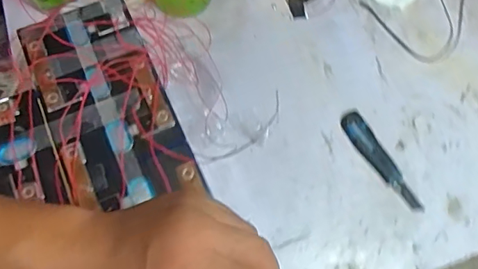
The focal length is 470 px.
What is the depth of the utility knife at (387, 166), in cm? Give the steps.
Edge pixels: (345, 113), (412, 210)
True size across the view ≈ 19.9 cm
Apparent size = √((412 - 345)² + (210 - 113)²) = 118 px
Depth = focal length · true size / apparent size = 470 · 19.9 / 118 = 79.3 cm
